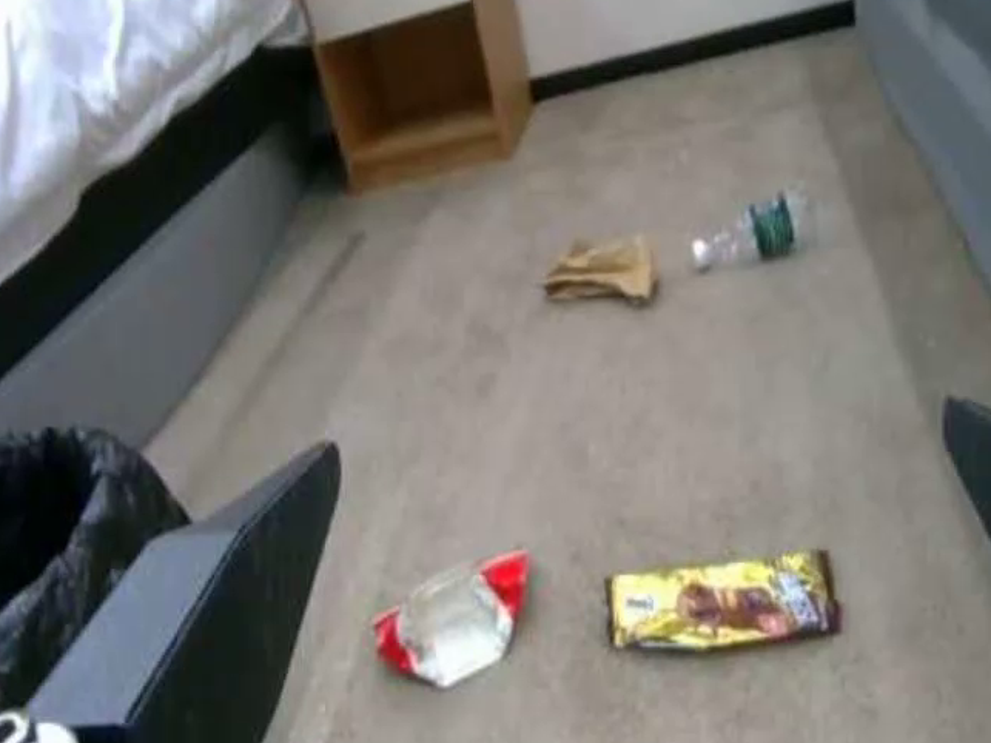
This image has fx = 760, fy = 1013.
Where in the image can you see a red-and-white wrapper? Answer: (453, 618)
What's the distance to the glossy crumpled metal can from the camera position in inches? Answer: I don't see the glossy crumpled metal can anywhere in the frame.
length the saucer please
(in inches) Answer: I can't answer that: there isn't a saucer in the photo.
